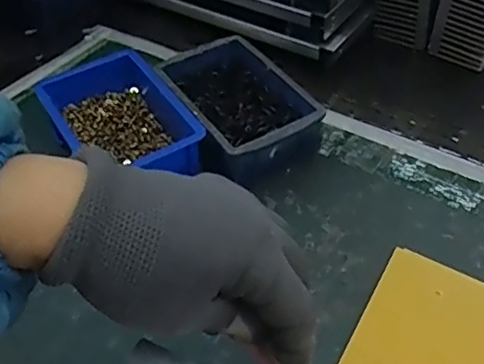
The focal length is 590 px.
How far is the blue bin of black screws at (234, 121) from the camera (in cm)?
52.1
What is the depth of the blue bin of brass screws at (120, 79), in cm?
51.3
